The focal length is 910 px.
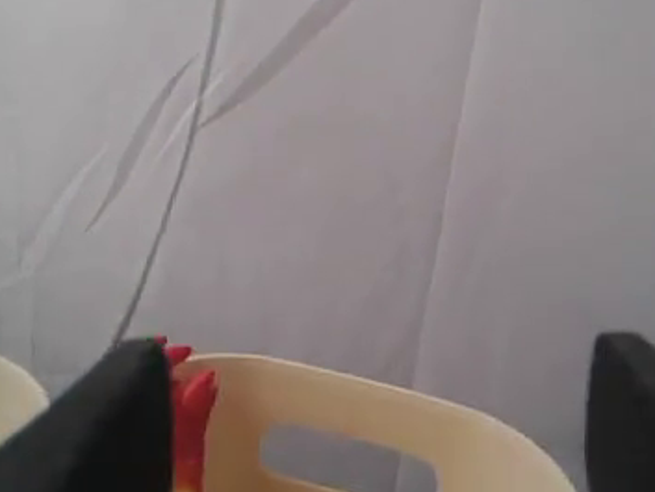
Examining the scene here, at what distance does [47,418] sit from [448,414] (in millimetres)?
293

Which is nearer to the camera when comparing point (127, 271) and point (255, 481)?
point (255, 481)

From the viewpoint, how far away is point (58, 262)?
1.884ft

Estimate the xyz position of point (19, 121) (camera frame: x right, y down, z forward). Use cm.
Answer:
(-18.0, -7.3, 54.5)

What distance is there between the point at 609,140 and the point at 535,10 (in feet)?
0.246

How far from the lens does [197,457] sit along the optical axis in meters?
0.372

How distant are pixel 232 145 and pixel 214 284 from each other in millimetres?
88

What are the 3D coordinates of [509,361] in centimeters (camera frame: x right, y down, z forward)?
(10.1, 6.3, 51.0)

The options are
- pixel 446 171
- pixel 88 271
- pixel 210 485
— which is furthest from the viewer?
pixel 88 271

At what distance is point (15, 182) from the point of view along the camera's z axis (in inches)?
22.21

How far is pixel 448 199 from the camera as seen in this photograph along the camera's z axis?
483mm

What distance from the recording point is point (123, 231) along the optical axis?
1.807ft

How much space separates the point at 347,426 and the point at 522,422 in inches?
6.55

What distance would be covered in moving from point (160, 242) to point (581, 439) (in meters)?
0.265

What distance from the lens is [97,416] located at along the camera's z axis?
0.321 ft

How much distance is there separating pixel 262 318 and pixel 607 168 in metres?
0.217

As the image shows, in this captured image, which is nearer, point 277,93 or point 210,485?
point 210,485

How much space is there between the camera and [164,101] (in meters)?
0.508

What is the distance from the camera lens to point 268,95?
488 millimetres

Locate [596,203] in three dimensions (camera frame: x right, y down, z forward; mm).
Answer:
(138, -22, 461)

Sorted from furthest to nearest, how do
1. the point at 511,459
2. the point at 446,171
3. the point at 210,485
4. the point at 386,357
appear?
the point at 386,357 > the point at 446,171 > the point at 210,485 > the point at 511,459

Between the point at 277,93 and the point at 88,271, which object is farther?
the point at 88,271

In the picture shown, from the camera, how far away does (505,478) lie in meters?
0.361
